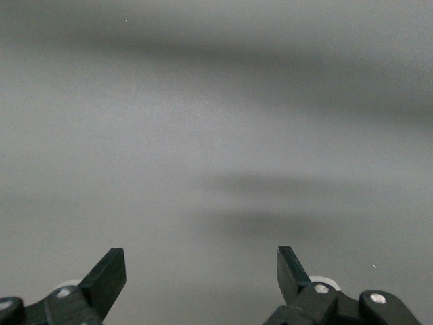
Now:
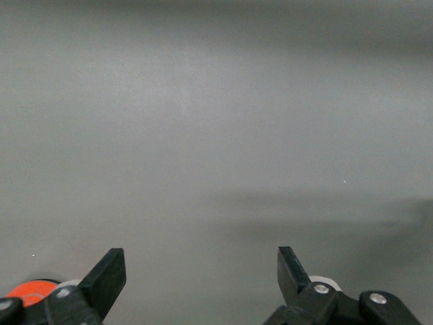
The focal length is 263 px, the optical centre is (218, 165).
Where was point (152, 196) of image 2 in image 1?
[149, 267]
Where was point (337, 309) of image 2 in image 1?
on the gripper
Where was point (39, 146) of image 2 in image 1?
[21, 202]
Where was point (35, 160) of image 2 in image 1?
[16, 217]
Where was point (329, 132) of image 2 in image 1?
[361, 210]
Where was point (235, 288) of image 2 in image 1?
out of view
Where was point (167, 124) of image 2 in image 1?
[171, 188]
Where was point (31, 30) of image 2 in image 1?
[21, 70]
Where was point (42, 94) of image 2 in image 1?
[28, 143]
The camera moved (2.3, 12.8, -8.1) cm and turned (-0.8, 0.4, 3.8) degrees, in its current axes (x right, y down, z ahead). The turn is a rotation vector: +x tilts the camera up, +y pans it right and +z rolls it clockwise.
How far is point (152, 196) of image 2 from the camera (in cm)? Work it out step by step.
In image 1: (149, 267)
Lens distortion: small
With the camera's turn undone = (149, 267) rotated by (0.8, -0.4, -3.8) degrees = (154, 267)
Shift in y = 267 - 196 = 71 px
Pixels from centre = 267 - 165 = 102 px
Depth = (focal length · move down - pixels from centre · move ahead) / shift = (263 · 12.8 - 102 · (-8.1)) / 71 = (3366.4 - (-826.2)) / 71 = 4192.6 / 71 = 59.1 cm
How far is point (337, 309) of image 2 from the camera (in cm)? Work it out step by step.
In image 1: it moves with the camera, so can't triangulate
Depth by eye ≈ 10.0 cm
